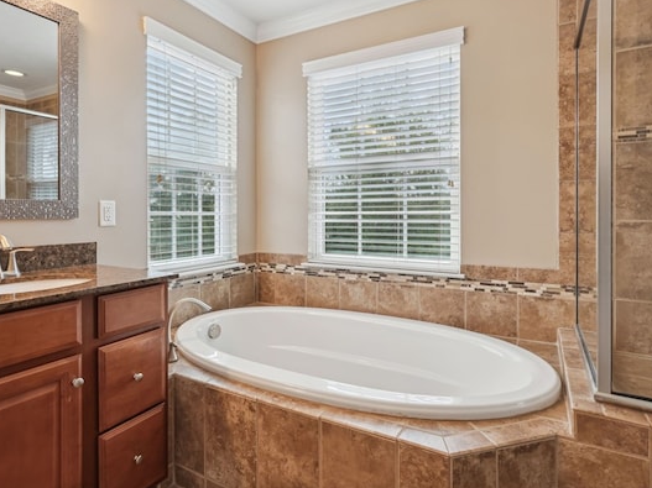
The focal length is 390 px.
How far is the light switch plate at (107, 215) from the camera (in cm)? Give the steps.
Opposite edges: (107, 199), (107, 227)
Physical size ≈ 13.5 cm
Size in the image = 227 − 199 = 28 px
Depth = focal length × physical size ÷ size in the image = 390 × 13.5 ÷ 28 = 188.0 cm
